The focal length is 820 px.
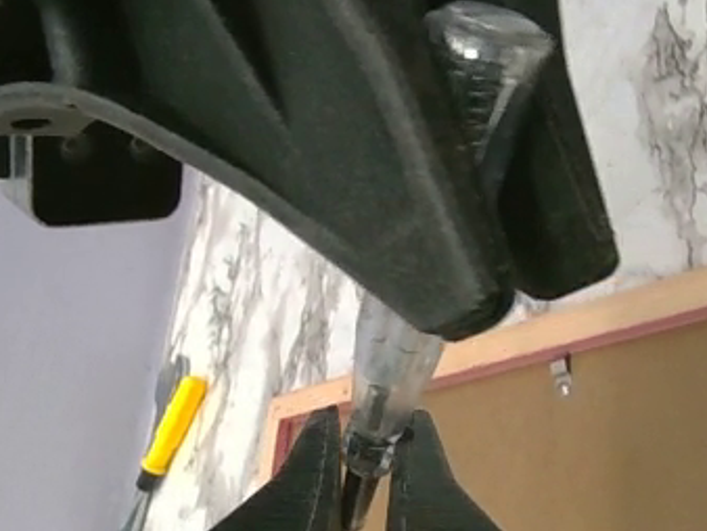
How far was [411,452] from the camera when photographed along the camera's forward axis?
119mm

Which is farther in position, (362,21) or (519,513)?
(519,513)

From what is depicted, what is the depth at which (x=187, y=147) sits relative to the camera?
0.117 m

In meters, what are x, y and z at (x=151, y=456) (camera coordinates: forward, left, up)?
(0.631, 0.154, -0.147)

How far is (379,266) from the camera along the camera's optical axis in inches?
3.66

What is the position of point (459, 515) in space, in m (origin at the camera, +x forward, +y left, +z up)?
(0.093, -0.012, -0.029)

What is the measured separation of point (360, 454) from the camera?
0.125 metres

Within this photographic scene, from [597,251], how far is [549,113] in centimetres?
1.8

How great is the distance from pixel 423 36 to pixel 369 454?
6.5 centimetres

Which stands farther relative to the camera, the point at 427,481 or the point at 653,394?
the point at 653,394

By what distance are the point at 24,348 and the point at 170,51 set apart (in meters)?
0.611

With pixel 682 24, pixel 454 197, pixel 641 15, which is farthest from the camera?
pixel 641 15

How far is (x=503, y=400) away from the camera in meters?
0.343

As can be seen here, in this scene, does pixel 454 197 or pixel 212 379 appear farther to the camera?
pixel 212 379

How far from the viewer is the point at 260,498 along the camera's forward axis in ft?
0.334

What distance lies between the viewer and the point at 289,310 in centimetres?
55.5

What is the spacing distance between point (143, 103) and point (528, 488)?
0.790 ft

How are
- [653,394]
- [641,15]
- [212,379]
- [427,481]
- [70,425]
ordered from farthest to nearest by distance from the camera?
[70,425]
[212,379]
[641,15]
[653,394]
[427,481]

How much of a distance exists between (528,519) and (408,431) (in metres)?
0.204

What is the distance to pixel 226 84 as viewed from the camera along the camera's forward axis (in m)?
0.111

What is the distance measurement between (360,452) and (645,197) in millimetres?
243

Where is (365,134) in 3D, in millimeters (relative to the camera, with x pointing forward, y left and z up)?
(91, -1, 14)

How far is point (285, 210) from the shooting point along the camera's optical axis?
0.105 m
